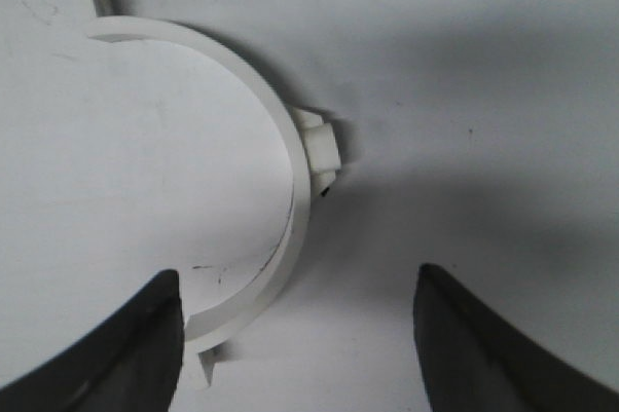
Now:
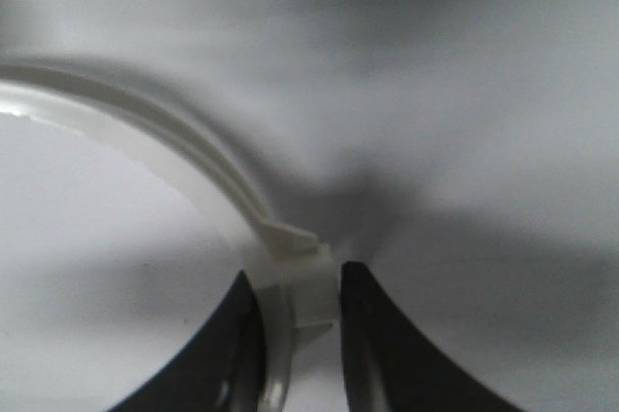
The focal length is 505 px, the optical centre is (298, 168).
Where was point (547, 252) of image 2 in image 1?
out of view
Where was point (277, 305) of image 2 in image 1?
moved
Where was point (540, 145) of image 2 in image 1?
out of view
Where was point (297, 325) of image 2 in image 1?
moved
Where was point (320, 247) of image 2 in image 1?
moved
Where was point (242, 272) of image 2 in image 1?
on the gripper
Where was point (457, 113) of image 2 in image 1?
out of view
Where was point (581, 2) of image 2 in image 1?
out of view
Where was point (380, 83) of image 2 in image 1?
out of view
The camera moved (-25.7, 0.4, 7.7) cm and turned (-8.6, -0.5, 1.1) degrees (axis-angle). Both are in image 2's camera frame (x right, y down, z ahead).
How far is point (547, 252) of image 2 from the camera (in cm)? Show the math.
Same point in image 1: out of view, so can't triangulate
Depth by eye ≈ 12.7 cm
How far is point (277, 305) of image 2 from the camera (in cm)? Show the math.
Same point in image 1: it moved, so can't triangulate
Depth by eye ≈ 10.7 cm
